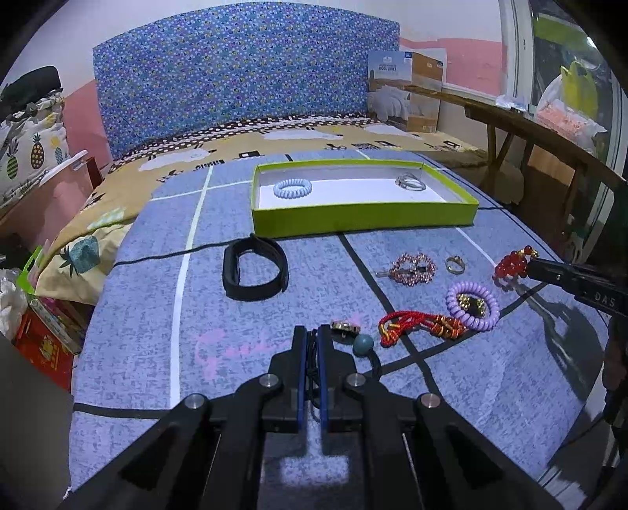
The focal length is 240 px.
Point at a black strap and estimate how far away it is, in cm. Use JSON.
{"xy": [265, 246], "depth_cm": 21.4}
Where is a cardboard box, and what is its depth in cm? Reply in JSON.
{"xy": [393, 105], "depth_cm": 112.8}
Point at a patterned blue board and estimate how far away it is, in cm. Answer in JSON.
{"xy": [495, 390], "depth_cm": 11.2}
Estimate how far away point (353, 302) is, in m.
0.178
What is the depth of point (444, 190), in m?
0.318
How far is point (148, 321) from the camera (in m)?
0.157
